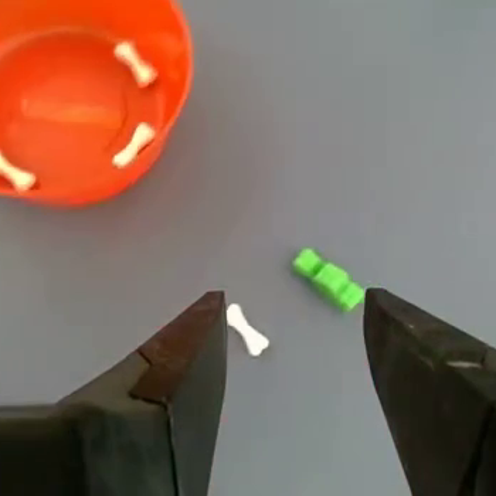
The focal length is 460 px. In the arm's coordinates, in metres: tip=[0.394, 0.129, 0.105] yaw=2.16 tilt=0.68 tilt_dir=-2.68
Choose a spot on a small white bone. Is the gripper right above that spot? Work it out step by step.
Small white bone: pixel (126, 51)
Spot straight below the gripper: (247, 350)
Error right in the image ≈ -0.063 m
Error up in the image ≈ 0.140 m
Image right, in the arm's axes = (cos(yaw), sin(yaw)) = (cos(2.16), sin(2.16)) = (-0.556, 0.831)
Image up, in the arm's axes = (-sin(yaw), cos(yaw)) = (-0.831, -0.556)
Move = error right × image right + error up × image up = -0.063 × (-0.556, 0.831) + 0.140 × (-0.831, -0.556) = (-0.081, -0.130) m
New position = tip + move = (0.394, 0.129) + (-0.081, -0.130) = (0.313, -0.001) m
Length of the move = √((-0.081)² + (-0.130)²) = 0.153 m
Lined up (within 0.02 m)? 0.153 ≥ 0.02, so no
